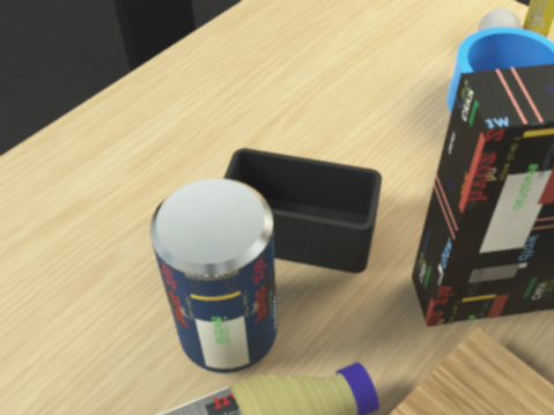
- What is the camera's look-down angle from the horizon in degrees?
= 50
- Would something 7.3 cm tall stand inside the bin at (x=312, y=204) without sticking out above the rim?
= No
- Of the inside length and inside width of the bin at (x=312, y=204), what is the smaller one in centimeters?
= 4.8
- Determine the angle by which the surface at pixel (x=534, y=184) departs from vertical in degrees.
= 0
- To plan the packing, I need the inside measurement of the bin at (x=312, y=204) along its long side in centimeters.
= 10.1
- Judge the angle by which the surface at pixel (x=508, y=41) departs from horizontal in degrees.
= 90
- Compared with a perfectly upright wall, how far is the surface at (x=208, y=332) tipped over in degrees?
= 0
